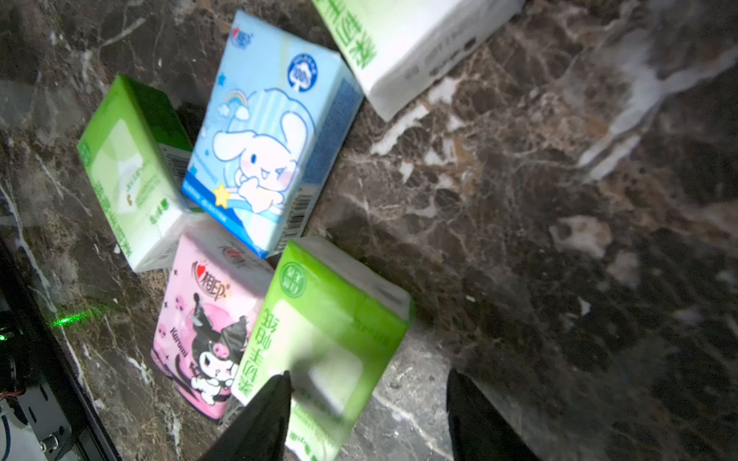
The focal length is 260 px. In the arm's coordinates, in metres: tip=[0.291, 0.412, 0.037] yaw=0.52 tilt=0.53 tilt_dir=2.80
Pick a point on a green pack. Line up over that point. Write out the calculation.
Green pack: at (334, 320)
Going straight down, the gripper lands at: (367, 384)
Offset right in the picture ≈ -0.008 m
Offset up in the picture ≈ 0.025 m
Picture right, in the arm's axes = (cos(yaw), sin(yaw)) = (cos(0.52), sin(0.52)) = (0.868, 0.497)
Picture up, in the arm's axes = (-sin(yaw), cos(yaw)) = (-0.497, 0.868)
Move = offset right * picture right + offset up * picture up = -0.008 * (0.868, 0.497) + 0.025 * (-0.497, 0.868) = (-0.019, 0.018) m
Target = tip + move = (0.291, 0.412) + (-0.019, 0.018) = (0.272, 0.430) m
Distance to move = sqrt((-0.019)^2 + 0.018^2) = 0.026 m
Lined up before moving (within 0.02 m)? 0.026 >= 0.02, so no
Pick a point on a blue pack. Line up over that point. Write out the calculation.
Blue pack: at (285, 98)
Going straight down, the gripper lands at: (367, 384)
Offset right in the picture ≈ -0.026 m
Offset up in the picture ≈ 0.095 m
Picture right, in the arm's axes = (cos(yaw), sin(yaw)) = (cos(0.52), sin(0.52)) = (0.868, 0.497)
Picture up, in the arm's axes = (-sin(yaw), cos(yaw)) = (-0.497, 0.868)
Move = offset right * picture right + offset up * picture up = -0.026 * (0.868, 0.497) + 0.095 * (-0.497, 0.868) = (-0.070, 0.070) m
Target = tip + move = (0.291, 0.412) + (-0.070, 0.070) = (0.221, 0.482) m
Distance to move = sqrt((-0.070)^2 + 0.070^2) = 0.099 m
Lined up before moving (within 0.02 m)? 0.099 >= 0.02, so no
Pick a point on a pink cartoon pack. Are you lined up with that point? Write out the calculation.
Pink cartoon pack: at (219, 277)
Going straight down, the gripper lands at: (367, 384)
Offset right in the picture ≈ -0.061 m
Offset up in the picture ≈ 0.034 m
Picture right, in the arm's axes = (cos(yaw), sin(yaw)) = (cos(0.52), sin(0.52)) = (0.868, 0.497)
Picture up, in the arm's axes = (-sin(yaw), cos(yaw)) = (-0.497, 0.868)
Move = offset right * picture right + offset up * picture up = -0.061 * (0.868, 0.497) + 0.034 * (-0.497, 0.868) = (-0.070, -0.001) m
Target = tip + move = (0.291, 0.412) + (-0.070, -0.001) = (0.221, 0.411) m
Distance to move = sqrt((-0.070)^2 + (-0.001)^2) = 0.070 m
Lined up (within 0.02 m)? 0.070 >= 0.02, so no
